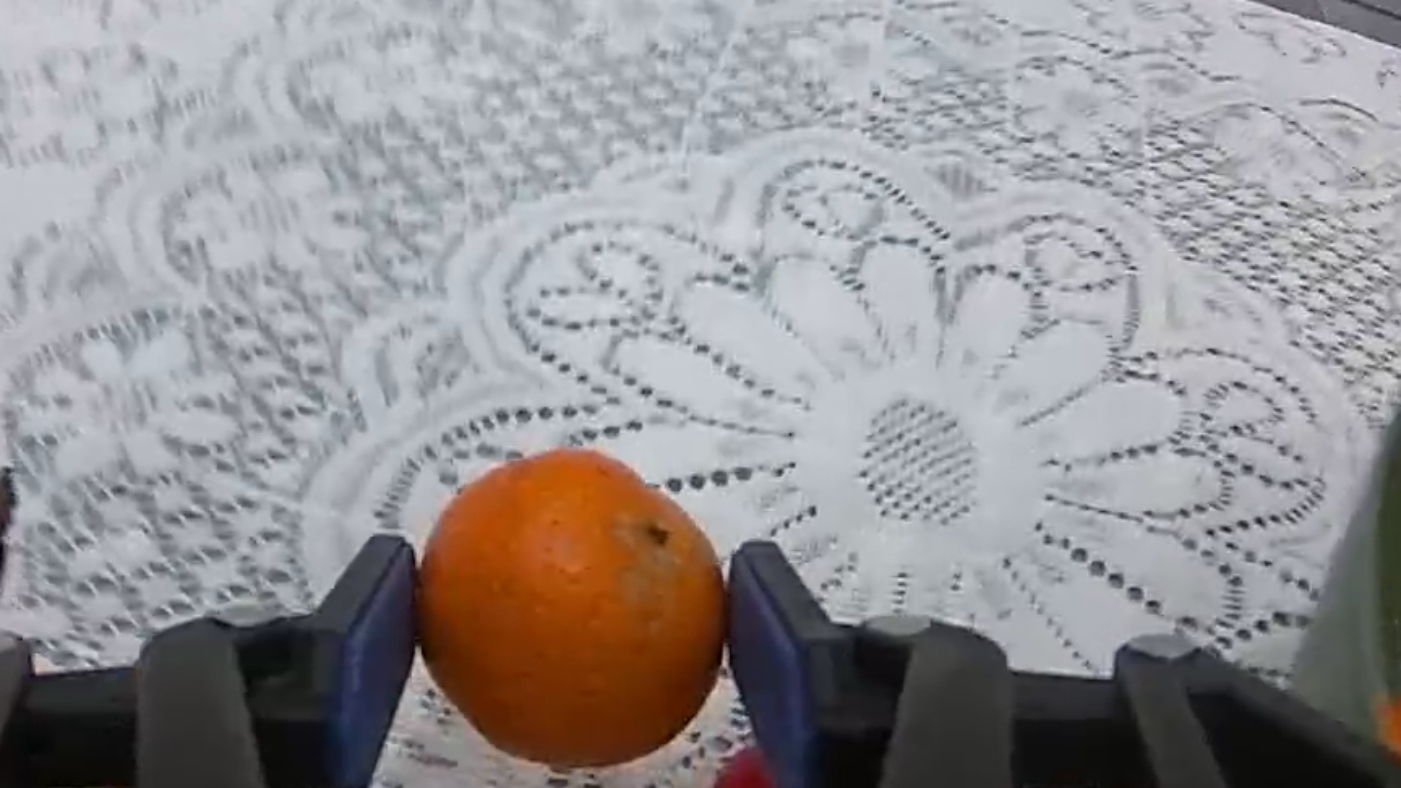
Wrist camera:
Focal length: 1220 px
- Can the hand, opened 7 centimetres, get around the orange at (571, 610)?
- yes
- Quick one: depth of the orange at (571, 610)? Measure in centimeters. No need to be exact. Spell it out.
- thirteen centimetres
